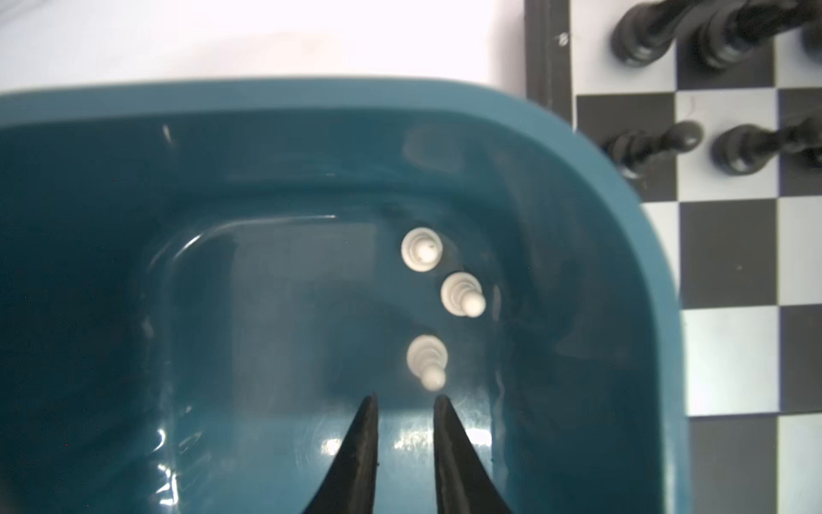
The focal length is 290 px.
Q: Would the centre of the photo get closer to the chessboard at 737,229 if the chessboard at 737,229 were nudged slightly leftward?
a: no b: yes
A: b: yes
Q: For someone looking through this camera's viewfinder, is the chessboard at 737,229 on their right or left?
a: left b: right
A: b: right
